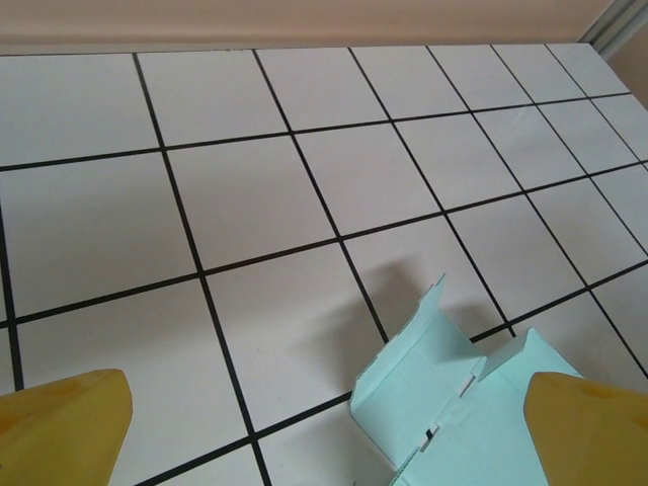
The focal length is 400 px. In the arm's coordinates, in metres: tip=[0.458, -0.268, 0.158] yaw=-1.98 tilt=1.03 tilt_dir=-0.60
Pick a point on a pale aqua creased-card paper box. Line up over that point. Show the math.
Pale aqua creased-card paper box: pixel (410, 392)
Spot straight below the gripper: (245, 441)
Offset right in the image ~ 0.101 m
Offset up in the image ~ 0.031 m
Image right, in the arm's axes = (cos(yaw), sin(yaw)) = (cos(-1.98), sin(-1.98)) = (-0.398, -0.917)
Image up, in the arm's axes = (-sin(yaw), cos(yaw)) = (0.917, -0.398)
Move = offset right * image right + offset up * image up = 0.101 * (-0.398, -0.917) + 0.031 * (0.917, -0.398) = (-0.012, -0.105) m
Goal = tip + move = (0.458, -0.268) + (-0.012, -0.105) = (0.446, -0.373) m
Distance to move = sqrt((-0.012)**2 + (-0.105)**2) = 0.106 m
Lined up before the move (within 0.02 m)? 0.106 >= 0.02, so no
